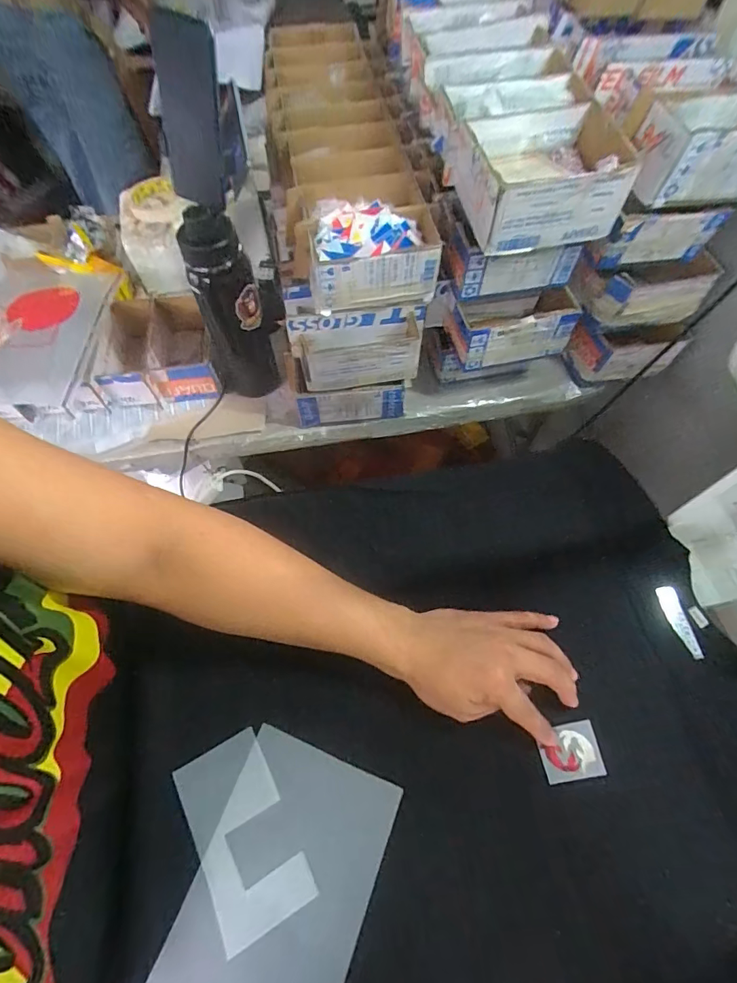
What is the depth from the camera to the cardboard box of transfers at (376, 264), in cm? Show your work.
Edges: (310, 257), (440, 257)
Physical size parallel to the image plane ≈ 16.1 cm
Apparent size = 440 - 310 = 130 px
Focal length ≈ 450 px
Distance from the camera = focal length * physical size / apparent size = 450 * 16.1 / 130 = 55.7 cm
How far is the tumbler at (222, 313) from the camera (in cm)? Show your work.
Edges: (200, 205), (254, 398)
Physical size parallel to the image plane ≈ 27.7 cm
Apparent size = sqrt((254 - 200)^2 + (398 - 205)^2) = 200 px
Distance from the camera = focal length * physical size / apparent size = 450 * 27.7 / 200 = 62.3 cm
